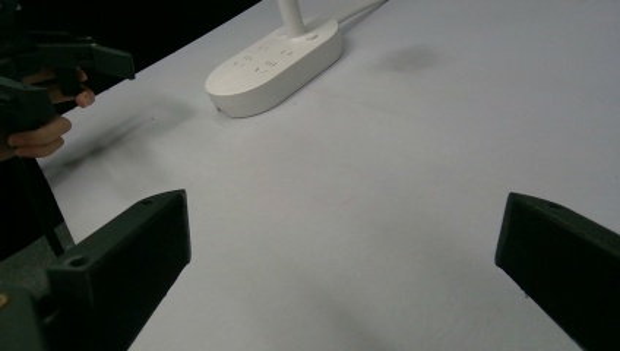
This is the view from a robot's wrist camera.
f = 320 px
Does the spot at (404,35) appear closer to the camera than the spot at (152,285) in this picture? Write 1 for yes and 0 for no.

0

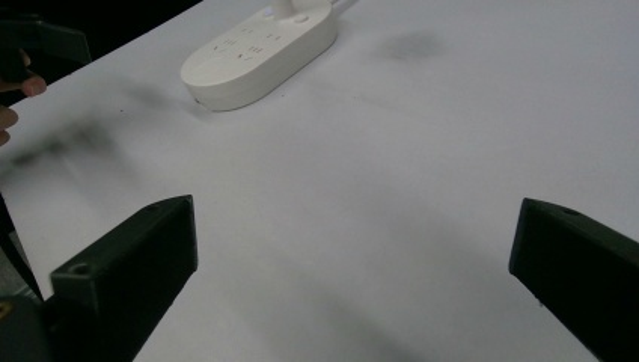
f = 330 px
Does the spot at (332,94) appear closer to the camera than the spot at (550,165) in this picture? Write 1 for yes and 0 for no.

0

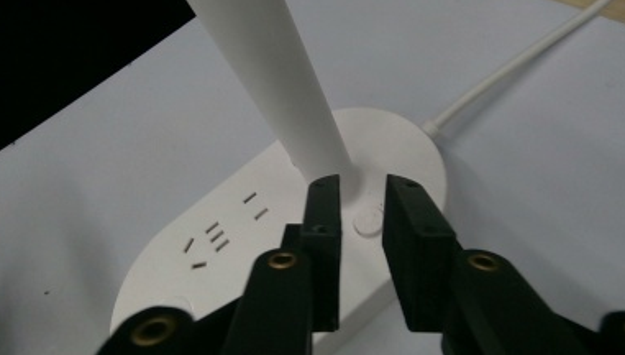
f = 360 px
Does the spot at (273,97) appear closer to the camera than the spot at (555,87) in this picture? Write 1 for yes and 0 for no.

1

